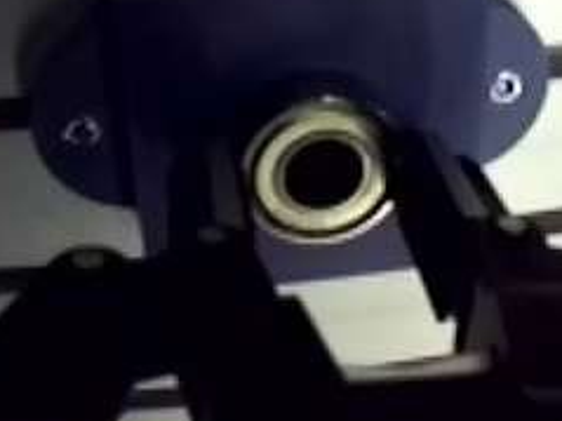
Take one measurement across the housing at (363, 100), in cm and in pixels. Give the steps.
True size ≈ 11.8 cm
Edges: (31, 131), (546, 84)
Size in the image = √((546 - 31)² + (131 - 84)²) = 517 px
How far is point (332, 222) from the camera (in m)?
0.182
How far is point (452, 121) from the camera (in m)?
0.185
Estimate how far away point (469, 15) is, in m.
0.172
